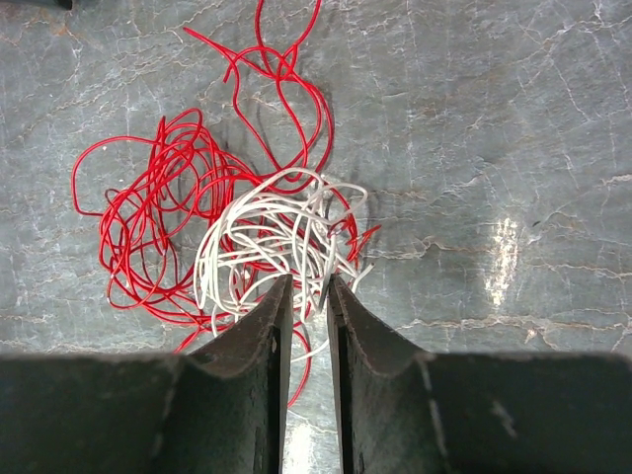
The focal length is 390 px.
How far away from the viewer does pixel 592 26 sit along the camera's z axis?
15.9 cm

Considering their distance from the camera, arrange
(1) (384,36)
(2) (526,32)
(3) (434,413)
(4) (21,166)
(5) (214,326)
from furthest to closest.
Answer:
(4) (21,166) > (5) (214,326) > (1) (384,36) > (2) (526,32) > (3) (434,413)

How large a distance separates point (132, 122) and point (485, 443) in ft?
0.906

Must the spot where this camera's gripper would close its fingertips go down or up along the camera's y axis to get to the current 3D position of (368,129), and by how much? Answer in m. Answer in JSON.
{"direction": "up", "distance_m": 0.074}

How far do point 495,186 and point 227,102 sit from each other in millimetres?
153

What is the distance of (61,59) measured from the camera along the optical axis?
26.9 cm

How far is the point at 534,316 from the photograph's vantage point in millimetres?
181

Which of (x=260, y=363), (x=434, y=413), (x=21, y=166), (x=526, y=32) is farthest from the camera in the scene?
(x=21, y=166)

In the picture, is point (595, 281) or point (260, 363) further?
point (595, 281)

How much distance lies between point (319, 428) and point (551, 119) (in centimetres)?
20.5

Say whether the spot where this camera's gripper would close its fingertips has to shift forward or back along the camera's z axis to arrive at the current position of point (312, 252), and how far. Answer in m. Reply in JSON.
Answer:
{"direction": "forward", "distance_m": 0.050}

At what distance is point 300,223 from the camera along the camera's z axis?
214 mm

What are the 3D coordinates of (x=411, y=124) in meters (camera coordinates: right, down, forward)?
(0.048, -0.056, 0.190)

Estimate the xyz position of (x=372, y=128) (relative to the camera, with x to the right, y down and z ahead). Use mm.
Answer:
(30, -56, 197)

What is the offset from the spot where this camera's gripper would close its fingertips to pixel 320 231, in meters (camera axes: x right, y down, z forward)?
(0.006, -0.021, 0.056)

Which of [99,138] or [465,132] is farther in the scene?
[99,138]

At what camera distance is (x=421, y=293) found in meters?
0.199

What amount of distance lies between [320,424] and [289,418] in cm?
2.0

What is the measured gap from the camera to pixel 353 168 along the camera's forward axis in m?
0.204

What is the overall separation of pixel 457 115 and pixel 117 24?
8.73 inches

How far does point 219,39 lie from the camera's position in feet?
0.730

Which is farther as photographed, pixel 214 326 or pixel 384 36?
pixel 214 326

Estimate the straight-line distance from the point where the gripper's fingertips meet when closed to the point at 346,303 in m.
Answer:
0.040

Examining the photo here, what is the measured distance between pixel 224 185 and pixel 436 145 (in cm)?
12.2

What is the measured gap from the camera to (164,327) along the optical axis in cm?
26.6

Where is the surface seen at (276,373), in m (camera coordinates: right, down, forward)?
(-0.009, 0.032, 0.091)

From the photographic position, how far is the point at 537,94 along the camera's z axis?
0.169 meters
